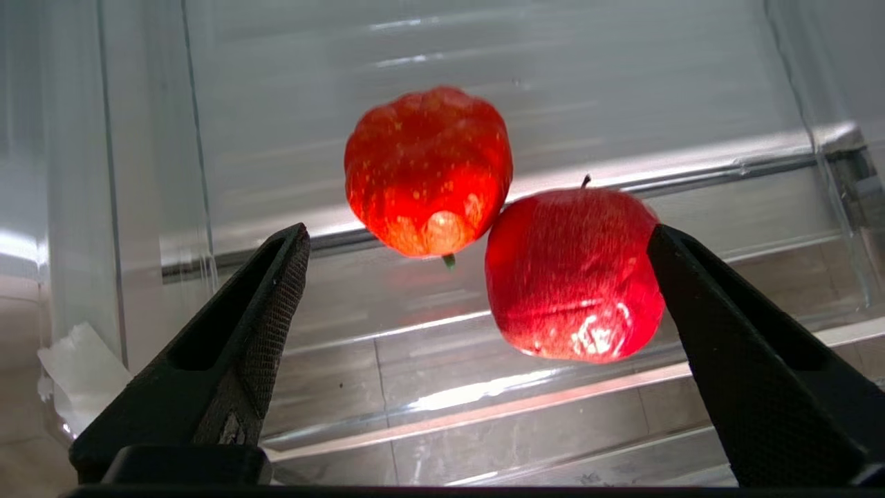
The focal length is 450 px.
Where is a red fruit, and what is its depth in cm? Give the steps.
Position in the image: (429, 163)
Edge pixels: (345, 189), (510, 158)
Size in the image = sqrt((510 - 345)^2 + (189 - 158)^2) = 168 px
Actual size ≈ 7.3 cm
Distance = focal length * actual size / size in the image = 450 * 7.3 / 168 = 19.6 cm
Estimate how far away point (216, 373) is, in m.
0.070
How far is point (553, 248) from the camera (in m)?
0.171
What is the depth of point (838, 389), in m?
0.069
